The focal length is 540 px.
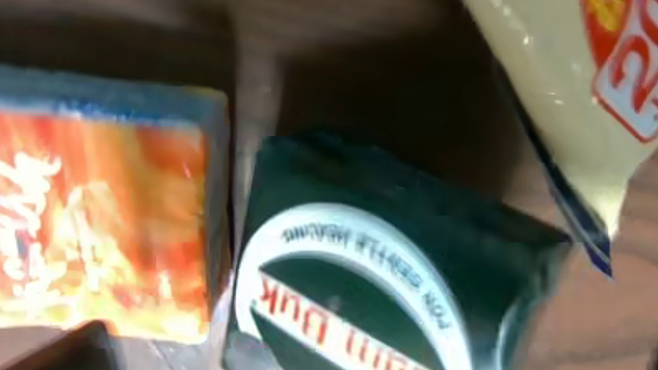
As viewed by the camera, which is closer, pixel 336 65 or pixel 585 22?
pixel 585 22

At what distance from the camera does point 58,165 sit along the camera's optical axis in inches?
4.46

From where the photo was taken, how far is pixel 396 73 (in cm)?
12.4

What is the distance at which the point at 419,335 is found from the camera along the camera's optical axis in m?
0.097

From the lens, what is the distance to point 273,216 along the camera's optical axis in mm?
107

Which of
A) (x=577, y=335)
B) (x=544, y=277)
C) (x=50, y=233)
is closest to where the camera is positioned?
(x=544, y=277)

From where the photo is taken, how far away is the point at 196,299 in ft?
0.408

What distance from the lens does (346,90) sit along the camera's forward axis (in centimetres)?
12.7

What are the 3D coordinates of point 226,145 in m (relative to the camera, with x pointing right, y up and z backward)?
(-0.023, 0.009, -0.130)

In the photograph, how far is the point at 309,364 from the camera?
108 millimetres

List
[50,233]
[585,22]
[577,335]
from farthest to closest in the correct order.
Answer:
1. [577,335]
2. [50,233]
3. [585,22]

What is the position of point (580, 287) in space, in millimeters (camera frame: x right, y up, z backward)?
(72, -30, -147)

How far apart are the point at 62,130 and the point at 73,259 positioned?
28mm

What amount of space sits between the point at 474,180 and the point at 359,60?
0.042m

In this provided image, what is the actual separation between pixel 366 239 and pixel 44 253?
69 millimetres

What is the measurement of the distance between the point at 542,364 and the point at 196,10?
0.138 m

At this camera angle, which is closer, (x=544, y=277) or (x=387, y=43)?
(x=544, y=277)

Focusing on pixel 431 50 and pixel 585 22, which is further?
pixel 431 50

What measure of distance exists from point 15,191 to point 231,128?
0.045m

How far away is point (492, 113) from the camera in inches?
5.00

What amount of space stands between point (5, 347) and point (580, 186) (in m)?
0.158

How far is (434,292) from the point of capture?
0.312 ft

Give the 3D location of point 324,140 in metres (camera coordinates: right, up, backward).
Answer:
(-0.001, 0.010, -0.121)
